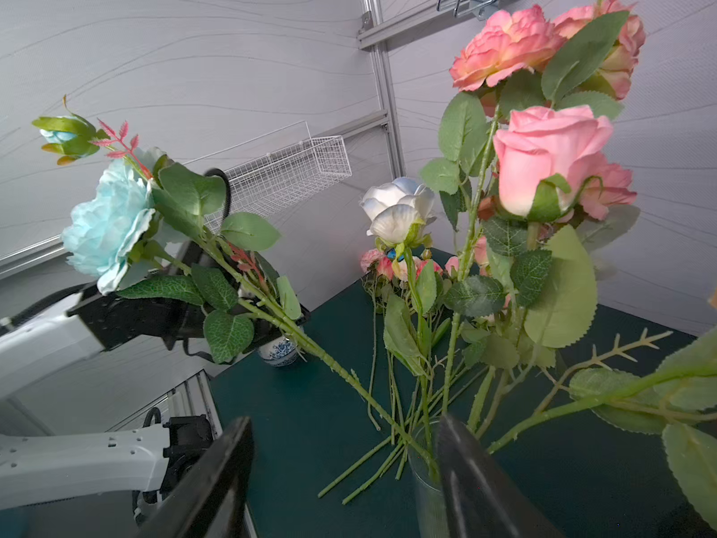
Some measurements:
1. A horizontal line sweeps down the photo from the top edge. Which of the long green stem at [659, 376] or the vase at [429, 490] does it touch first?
The long green stem.
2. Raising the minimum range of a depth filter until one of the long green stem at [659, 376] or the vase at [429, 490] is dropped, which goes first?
The long green stem.
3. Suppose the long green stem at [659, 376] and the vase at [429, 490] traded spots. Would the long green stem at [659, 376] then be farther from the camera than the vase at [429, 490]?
Yes.
